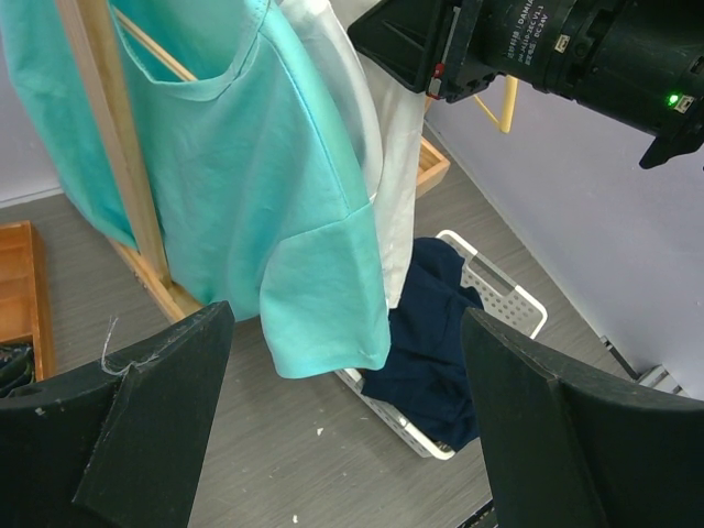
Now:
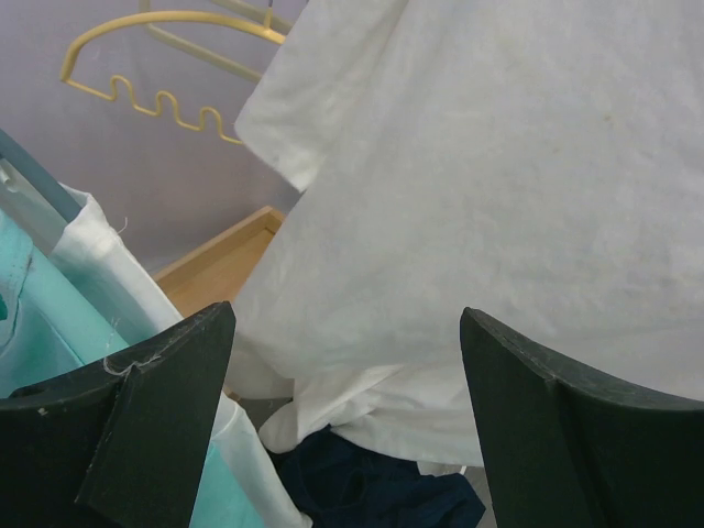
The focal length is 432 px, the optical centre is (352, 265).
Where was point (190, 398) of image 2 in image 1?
on the gripper
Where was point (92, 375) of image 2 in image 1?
on the gripper
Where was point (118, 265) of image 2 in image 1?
[324, 24]
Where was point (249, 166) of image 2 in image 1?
hidden
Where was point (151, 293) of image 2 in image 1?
[345, 54]
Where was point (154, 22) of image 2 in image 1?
out of view
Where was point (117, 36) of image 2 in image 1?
out of view
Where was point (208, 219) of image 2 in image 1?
hidden
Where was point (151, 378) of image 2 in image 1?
on the gripper
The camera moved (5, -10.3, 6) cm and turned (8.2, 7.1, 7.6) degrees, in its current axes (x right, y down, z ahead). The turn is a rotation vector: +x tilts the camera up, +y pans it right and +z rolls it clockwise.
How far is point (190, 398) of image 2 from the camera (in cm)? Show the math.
Match in image 1: it moves with the camera, so can't triangulate
Depth by eye ≈ 11.1 cm
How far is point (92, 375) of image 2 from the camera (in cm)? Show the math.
Match in image 1: it moves with the camera, so can't triangulate
Depth by eye ≈ 8.3 cm
